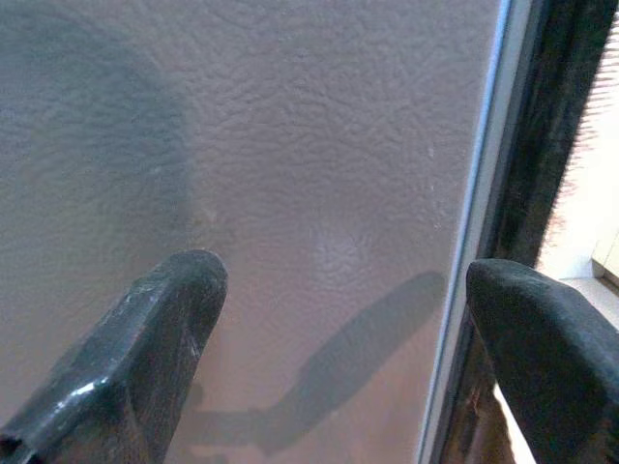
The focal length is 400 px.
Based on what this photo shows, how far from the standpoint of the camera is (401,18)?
98mm

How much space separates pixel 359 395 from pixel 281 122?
11.5 centimetres

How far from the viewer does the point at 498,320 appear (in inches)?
3.35

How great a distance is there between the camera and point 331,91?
0.386 ft

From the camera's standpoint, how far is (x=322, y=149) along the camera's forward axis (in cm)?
11.1

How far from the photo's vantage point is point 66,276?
0.12m

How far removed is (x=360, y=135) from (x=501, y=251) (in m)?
0.07

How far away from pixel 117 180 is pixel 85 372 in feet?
0.22

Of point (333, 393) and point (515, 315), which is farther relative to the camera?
point (333, 393)

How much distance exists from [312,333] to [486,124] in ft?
0.29

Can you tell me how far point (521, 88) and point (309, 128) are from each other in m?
0.06

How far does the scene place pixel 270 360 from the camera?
14.6 centimetres

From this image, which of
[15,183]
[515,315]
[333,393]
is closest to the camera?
[515,315]

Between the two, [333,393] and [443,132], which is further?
[333,393]

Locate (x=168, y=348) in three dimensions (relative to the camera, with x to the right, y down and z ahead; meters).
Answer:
(-0.025, 0.020, 0.071)

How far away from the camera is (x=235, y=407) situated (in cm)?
15.4

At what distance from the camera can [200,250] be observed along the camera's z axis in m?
0.10

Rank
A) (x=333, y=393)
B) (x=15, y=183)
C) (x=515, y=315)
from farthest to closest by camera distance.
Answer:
(x=333, y=393) → (x=15, y=183) → (x=515, y=315)

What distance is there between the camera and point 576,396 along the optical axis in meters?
0.06

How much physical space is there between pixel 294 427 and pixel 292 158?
0.12 m

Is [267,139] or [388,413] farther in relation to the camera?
[388,413]

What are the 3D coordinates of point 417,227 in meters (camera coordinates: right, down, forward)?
(0.034, -0.002, 0.126)

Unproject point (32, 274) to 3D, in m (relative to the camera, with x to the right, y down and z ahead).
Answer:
(-0.084, 0.012, 0.119)
